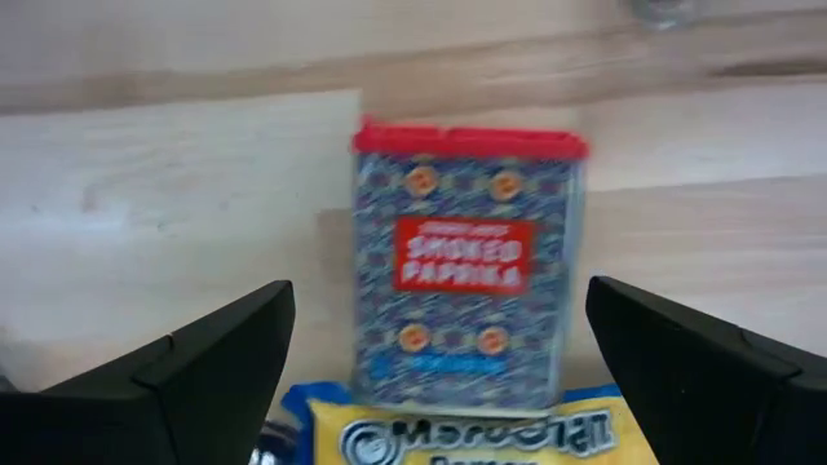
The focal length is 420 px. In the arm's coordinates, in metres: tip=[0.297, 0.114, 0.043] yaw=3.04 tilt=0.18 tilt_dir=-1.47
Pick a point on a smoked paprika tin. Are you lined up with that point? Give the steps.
Smoked paprika tin: pixel (469, 199)
Spot straight below the gripper: (451, 297)
Error right in the image ≈ 0.003 m
Error up in the image ≈ 0.025 m
Image right, in the arm's axes = (cos(yaw), sin(yaw)) = (cos(3.04), sin(3.04)) = (-0.995, 0.101)
Image up, in the arm's axes = (-sin(yaw), cos(yaw)) = (-0.101, -0.995)
Move = error right × image right + error up × image up = 0.003 × (-0.995, 0.101) + 0.025 × (-0.101, -0.995) = (-0.006, -0.025) m
Target = tip + move = (0.297, 0.114) + (-0.006, -0.025) = (0.291, 0.089) m
Length of the move = √((-0.006)² + (-0.025)²) = 0.026 m
Lined up (within 0.02 m)? 0.026 ≥ 0.02, so no
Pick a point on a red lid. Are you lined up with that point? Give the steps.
Red lid: pixel (401, 140)
Spot straight below the gripper: (451, 297)
Error right in the image ≈ -0.013 m
Error up in the image ≈ 0.041 m
Image right, in the arm's axes = (cos(yaw), sin(yaw)) = (cos(3.04), sin(3.04)) = (-0.995, 0.101)
Image up, in the arm's axes = (-sin(yaw), cos(yaw)) = (-0.101, -0.995)
Move = error right × image right + error up × image up = -0.013 × (-0.995, 0.101) + 0.041 × (-0.101, -0.995) = (0.009, -0.042) m
Target = tip + move = (0.297, 0.114) + (0.009, -0.042) = (0.306, 0.072) m
Length of the move = √(0.009² + (-0.042)²) = 0.043 m
Lined up (within 0.02 m)? 0.043 ≥ 0.02, so no
